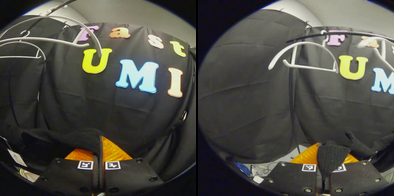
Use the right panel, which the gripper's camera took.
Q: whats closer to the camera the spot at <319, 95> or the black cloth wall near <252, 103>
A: the black cloth wall near <252, 103>
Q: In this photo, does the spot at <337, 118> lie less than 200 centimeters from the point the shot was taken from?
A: yes
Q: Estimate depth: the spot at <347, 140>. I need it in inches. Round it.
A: 34 inches
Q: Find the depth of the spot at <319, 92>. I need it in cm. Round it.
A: 96 centimeters
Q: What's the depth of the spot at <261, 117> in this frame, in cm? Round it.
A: 86 centimeters
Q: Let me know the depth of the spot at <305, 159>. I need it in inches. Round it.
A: 3 inches
